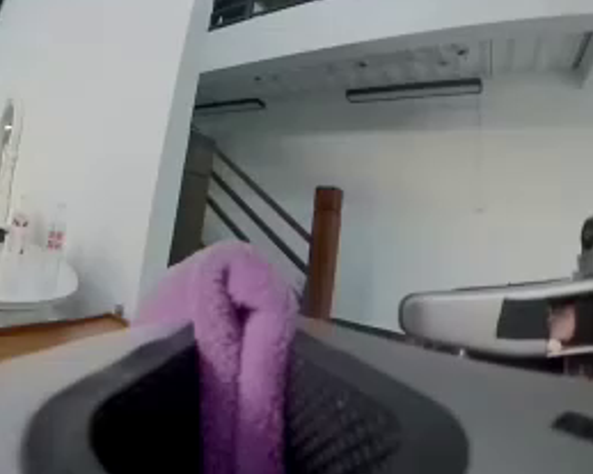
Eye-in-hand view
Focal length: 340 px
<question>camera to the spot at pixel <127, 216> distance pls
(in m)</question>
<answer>Looks like 1.018 m.</answer>
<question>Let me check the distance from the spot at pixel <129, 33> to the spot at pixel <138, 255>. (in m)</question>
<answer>Just about 0.911 m.</answer>
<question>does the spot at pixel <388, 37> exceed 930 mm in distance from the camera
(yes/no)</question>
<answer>Yes</answer>
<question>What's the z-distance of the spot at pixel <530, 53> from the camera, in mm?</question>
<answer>Looks like 2463 mm.</answer>
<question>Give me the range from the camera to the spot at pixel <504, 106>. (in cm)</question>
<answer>The camera is 286.3 cm from the spot at pixel <504, 106>.</answer>
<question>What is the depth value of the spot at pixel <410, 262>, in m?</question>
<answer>I'd say 3.240 m.</answer>
